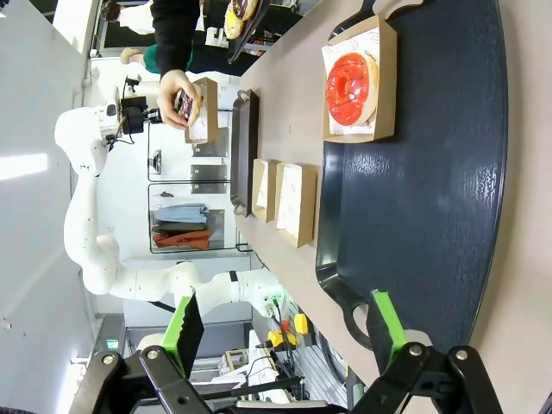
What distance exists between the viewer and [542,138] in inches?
6.39

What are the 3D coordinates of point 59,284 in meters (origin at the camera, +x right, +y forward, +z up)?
(-2.643, 3.117, -0.855)

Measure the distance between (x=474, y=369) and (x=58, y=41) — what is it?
14.520ft

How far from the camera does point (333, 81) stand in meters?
0.37

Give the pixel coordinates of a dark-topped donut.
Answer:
(185, 105)

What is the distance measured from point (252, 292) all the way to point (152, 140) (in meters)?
3.97

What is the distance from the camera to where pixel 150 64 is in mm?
2766

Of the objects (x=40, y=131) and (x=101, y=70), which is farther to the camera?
(x=101, y=70)

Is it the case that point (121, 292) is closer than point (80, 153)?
No

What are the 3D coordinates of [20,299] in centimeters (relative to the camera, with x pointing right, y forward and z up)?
(-236.7, 211.5, -79.1)

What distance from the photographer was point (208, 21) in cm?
221.1

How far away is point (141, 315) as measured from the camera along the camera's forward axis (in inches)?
174.40

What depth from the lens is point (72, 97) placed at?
3604 mm

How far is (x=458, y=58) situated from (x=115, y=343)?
17.043 feet

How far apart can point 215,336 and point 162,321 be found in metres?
0.87

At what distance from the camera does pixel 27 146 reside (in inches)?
94.58

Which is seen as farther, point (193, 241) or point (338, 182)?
point (193, 241)

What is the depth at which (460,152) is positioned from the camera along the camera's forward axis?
0.24 m
